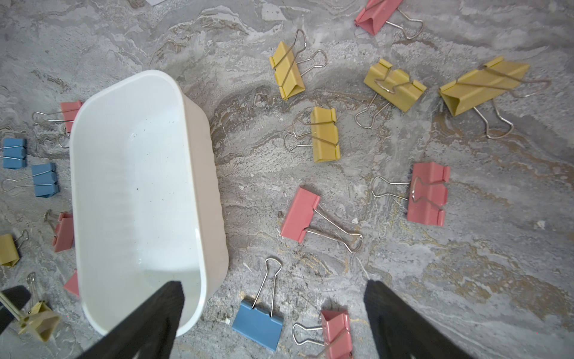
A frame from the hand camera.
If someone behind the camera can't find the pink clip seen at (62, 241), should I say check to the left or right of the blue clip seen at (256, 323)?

left

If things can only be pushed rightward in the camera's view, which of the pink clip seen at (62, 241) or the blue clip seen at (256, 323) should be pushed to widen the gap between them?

the blue clip

